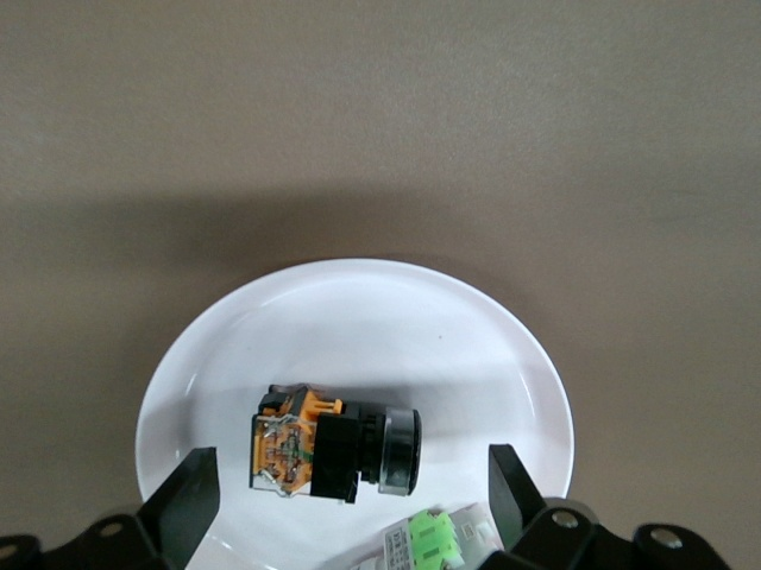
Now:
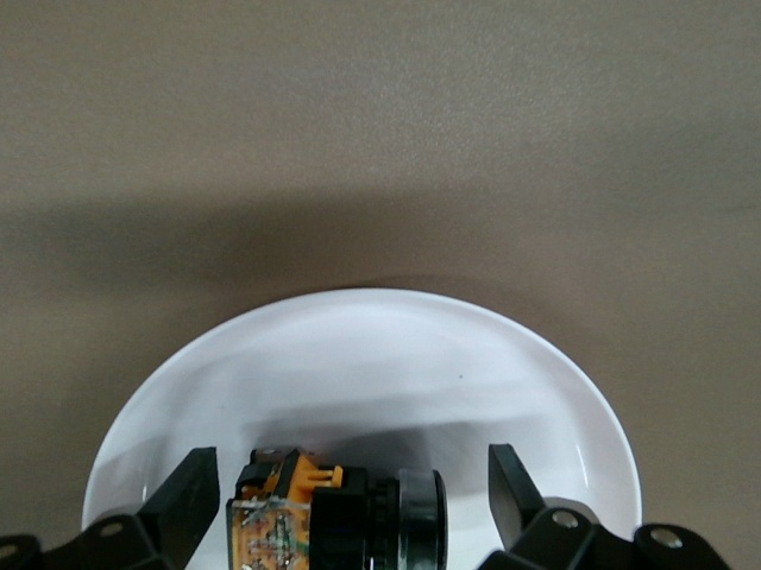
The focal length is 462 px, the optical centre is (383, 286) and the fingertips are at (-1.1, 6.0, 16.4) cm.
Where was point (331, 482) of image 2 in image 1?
[333, 410]
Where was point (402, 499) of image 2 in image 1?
[387, 427]
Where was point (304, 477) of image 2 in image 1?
[312, 405]
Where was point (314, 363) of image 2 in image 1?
[324, 318]
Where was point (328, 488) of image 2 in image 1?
[330, 414]
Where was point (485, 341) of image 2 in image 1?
[462, 310]
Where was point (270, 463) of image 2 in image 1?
[285, 394]
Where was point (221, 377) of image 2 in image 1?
[250, 324]
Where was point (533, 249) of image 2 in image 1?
[504, 239]
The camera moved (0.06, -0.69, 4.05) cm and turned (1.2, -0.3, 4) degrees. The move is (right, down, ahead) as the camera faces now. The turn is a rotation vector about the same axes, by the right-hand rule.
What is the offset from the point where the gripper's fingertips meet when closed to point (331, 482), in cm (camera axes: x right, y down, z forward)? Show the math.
Same point in image 1: (333, 410)
Lens distortion: small
Without the rotation = (333, 410) rotated by (-1.2, 0.3, -4) degrees = (344, 423)
Parallax in y = 423 - 482 = -59 px
Pixels from centre = 423 - 286 = 137 px
Depth = (focal length * move down - pixels from centre * move ahead) / parallax = (462 * (-0.69) - 137 * 4.05) / (-59) = (-318.78 - 554.85) / (-59) = -873.63 / (-59) = 14.8 cm
Right of the camera = (x - centre x) * depth / focal length = (331 - 383) * 14.8 / 462 = -1.7 cm
Down from the camera = (y - centre y) * depth / focal length = (482 - 286) * 14.8 / 462 = 6.3 cm
From the fingertips = (right, down, depth) - fingertips = (-1.7, 6.3, 14.8) - (-1.1, 6.0, 16.4) = (-0.6, 0.3, -1.6) cm
Between the fingers? yes
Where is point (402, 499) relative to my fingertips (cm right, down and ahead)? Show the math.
Same point in image 1: (387, 427)
Lens distortion: small
Without the rotation = (387, 427) rotated by (-1.2, 0.3, -4) degrees = (400, 437)
Parallax in y = 437 - 499 = -62 px
Pixels from centre = 437 - 286 = 151 px
Depth = (focal length * move down - pixels from centre * move ahead) / parallax = (462 * (-0.69) - 151 * 4.05) / (-62) = (-318.78 - 611.55) / (-62) = -930.33 / (-62) = 15.0 cm
Right of the camera = (x - centre x) * depth / focal length = (402 - 383) * 15.0 / 462 = 0.6 cm
Down from the camera = (y - centre y) * depth / focal length = (499 - 286) * 15.0 / 462 = 6.9 cm
From the fingertips = (right, down, depth) - fingertips = (0.6, 6.9, 15.0) - (-1.1, 6.0, 16.4) = (1.7, 0.9, -1.4) cm
Between the fingers? yes
